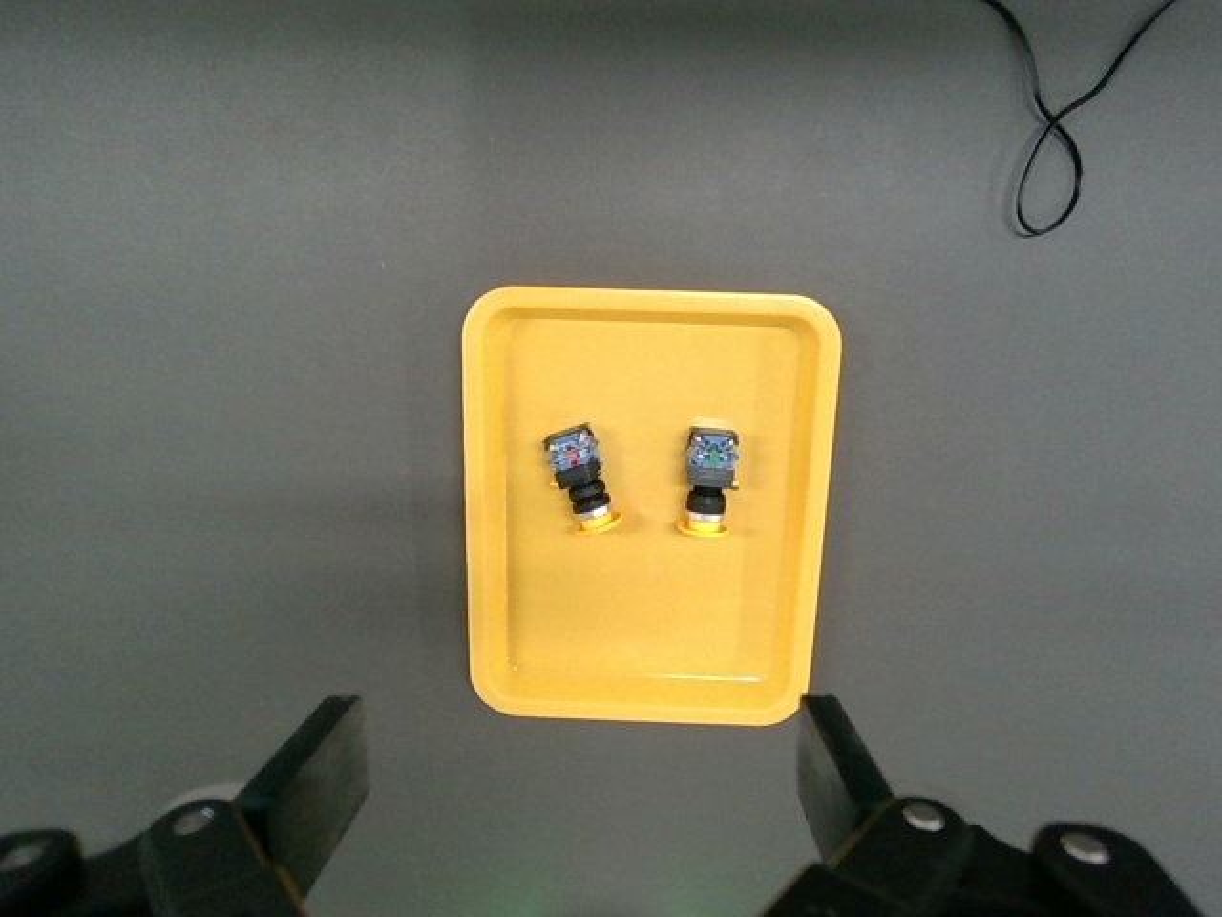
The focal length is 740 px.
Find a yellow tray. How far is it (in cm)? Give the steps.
Position in the image: (634, 621)
Opposite edges: (639, 719), (653, 293)
Size in pixels = √((653 - 639)² + (719 - 293)²) = 426 px
Physical size ≈ 32.9 cm
Depth = focal length × physical size / size in pixels = 740 × 32.9 / 426 = 57.2 cm
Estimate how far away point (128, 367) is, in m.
0.562
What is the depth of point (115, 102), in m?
0.517
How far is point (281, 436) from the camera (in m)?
0.570
